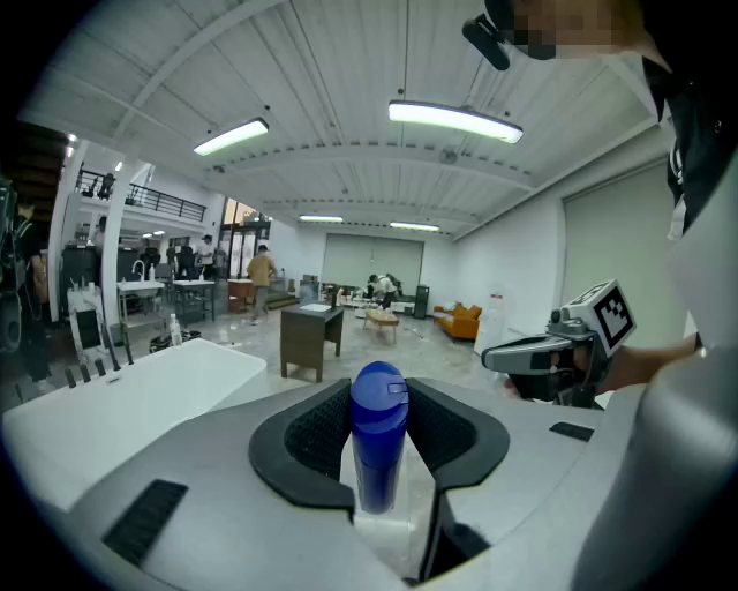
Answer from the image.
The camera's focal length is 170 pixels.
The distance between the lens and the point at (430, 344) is 331 centimetres.
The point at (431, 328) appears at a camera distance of 454 centimetres.
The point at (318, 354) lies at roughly 164 centimetres from the camera.
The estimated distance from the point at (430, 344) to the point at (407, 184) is 309 centimetres.
